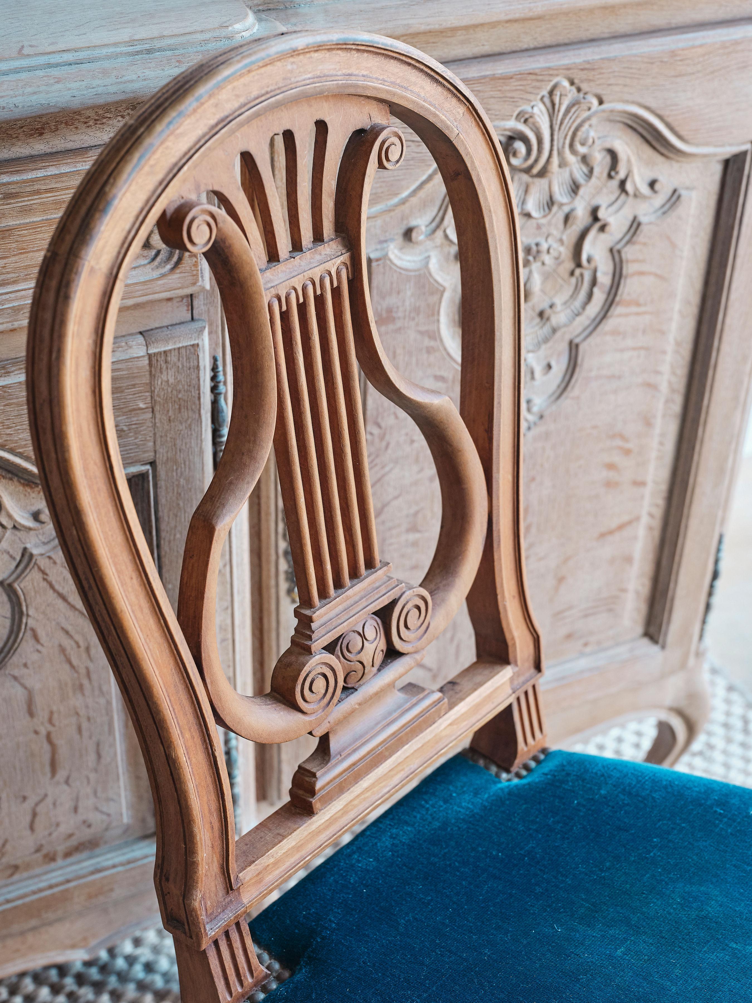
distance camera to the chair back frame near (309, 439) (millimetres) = 824
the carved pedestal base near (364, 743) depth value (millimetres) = 910
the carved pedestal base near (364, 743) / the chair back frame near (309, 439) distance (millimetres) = 194
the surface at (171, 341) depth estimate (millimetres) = 1000
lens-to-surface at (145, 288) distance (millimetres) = 963
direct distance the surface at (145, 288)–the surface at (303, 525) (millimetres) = 214
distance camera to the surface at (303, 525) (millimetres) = 841
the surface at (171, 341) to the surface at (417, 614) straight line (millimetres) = 241
